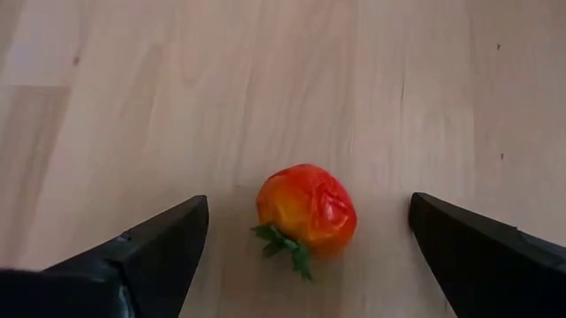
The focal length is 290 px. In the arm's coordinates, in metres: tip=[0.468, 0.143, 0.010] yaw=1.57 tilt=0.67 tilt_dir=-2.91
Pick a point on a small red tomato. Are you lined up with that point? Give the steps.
Small red tomato: pixel (305, 207)
Where the gripper would land if lowered vertically: (310, 208)
Offset right in the image ≈ 0.000 m
Offset up in the image ≈ -0.001 m
Image right, in the arm's axes = (cos(yaw), sin(yaw)) = (cos(1.57), sin(1.57)) = (0.001, 1.000)
Image up, in the arm's axes = (-sin(yaw), cos(yaw)) = (-1.000, 0.001)
Move = offset right · image right + offset up · image up = 0.000 · (0.001, 1.000) + (-0.001) · (-1.000, 0.001) = (0.001, 0.000) m
Goal = tip + move = (0.468, 0.143) + (0.001, 0.000) = (0.469, 0.143) m
Distance to move = √(0.001² + 0.000²) = 0.001 m
Lined up (within 0.02 m)? 0.001 < 0.02, so yes
